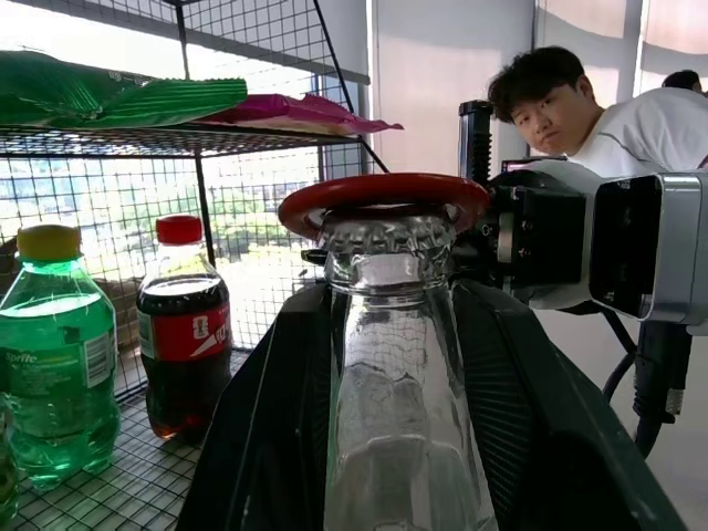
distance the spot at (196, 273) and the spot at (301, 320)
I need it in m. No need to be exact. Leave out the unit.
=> 0.24
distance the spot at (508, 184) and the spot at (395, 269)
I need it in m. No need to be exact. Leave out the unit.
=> 0.10
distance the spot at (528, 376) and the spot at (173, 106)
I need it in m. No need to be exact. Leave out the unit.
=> 0.15
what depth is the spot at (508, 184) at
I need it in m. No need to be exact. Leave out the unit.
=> 0.17
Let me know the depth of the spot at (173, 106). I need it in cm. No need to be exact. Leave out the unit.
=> 16
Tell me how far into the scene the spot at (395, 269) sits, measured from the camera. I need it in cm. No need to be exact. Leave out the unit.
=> 9
